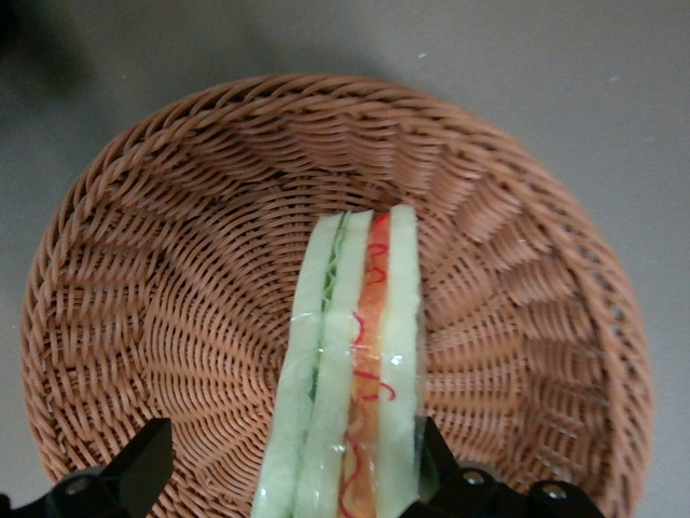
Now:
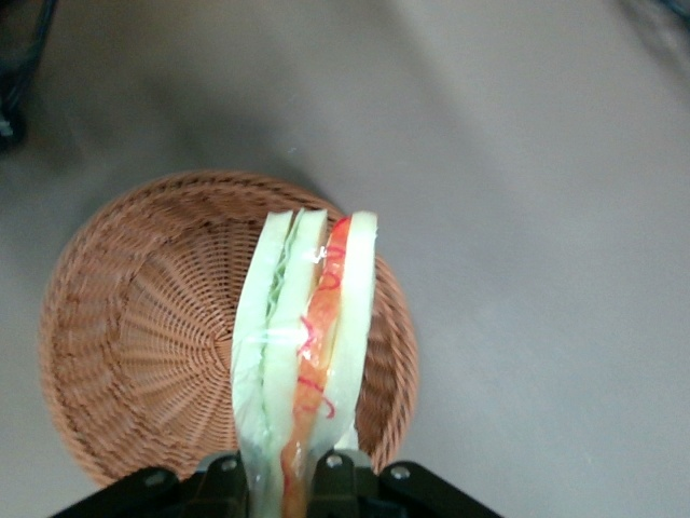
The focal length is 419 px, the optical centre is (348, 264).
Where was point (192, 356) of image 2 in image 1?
[248, 379]
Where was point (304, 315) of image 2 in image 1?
moved
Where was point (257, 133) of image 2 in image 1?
[362, 29]
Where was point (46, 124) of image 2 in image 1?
[40, 14]
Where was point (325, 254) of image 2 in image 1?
moved
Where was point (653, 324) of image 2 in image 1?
out of view
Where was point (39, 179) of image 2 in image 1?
[32, 102]
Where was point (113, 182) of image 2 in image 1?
[138, 109]
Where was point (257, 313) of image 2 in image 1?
moved
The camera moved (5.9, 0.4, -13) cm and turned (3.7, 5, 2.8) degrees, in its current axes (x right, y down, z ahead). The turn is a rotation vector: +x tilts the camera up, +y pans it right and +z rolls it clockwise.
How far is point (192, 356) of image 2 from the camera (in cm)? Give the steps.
Match in image 1: (248, 379)
Lens distortion: small
Without the rotation = (248, 379) rotated by (-3.7, -5, -2.8) degrees = (213, 418)
Shift in y = 418 - 356 = 62 px
Pixels from centre = 418 - 264 = 154 px
Depth = (focal length * move down - pixels from centre * move ahead) / shift = (419 * 0.4 - 154 * (-13)) / 62 = (167.6 - (-2002)) / 62 = 2169.6 / 62 = 35.0 cm
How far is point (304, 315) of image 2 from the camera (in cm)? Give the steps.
Match in image 1: it moved, so can't triangulate
Estimated depth ≈ 13.2 cm
